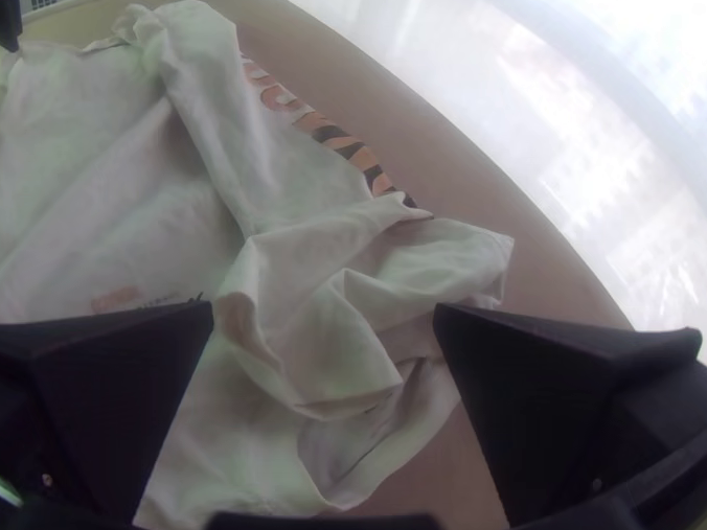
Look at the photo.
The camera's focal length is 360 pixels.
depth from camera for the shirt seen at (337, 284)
The shirt seen at (337, 284) sits about 20.0 cm away.
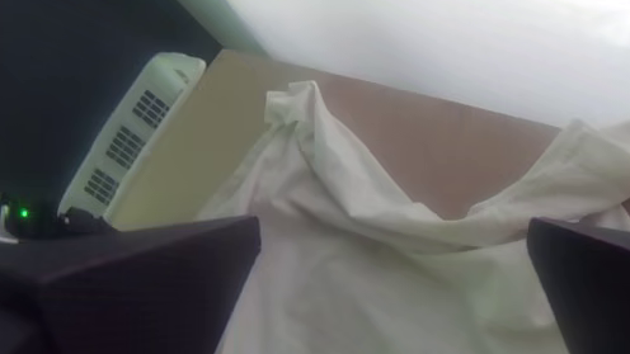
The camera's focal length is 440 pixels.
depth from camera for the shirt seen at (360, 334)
The shirt seen at (360, 334) sits about 40.4 cm away.
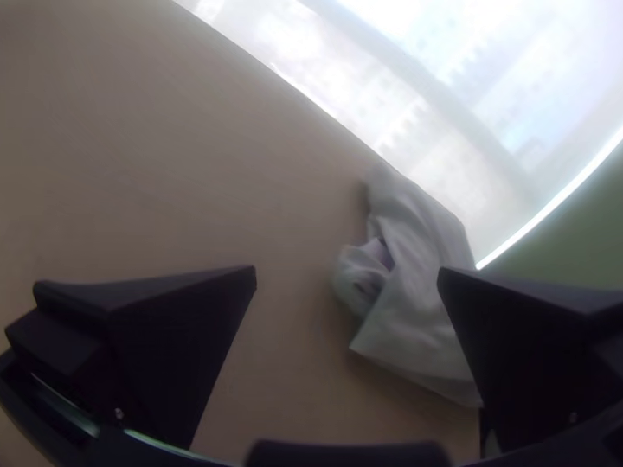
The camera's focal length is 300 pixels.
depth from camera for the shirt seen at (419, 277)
The shirt seen at (419, 277) sits about 21.6 cm away.
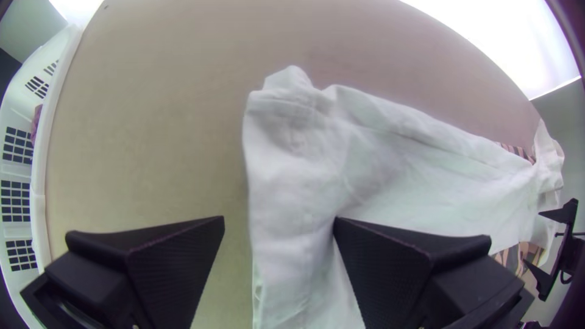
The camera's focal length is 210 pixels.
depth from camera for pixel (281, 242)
Pixel (281, 242) sits about 10.9 cm away.
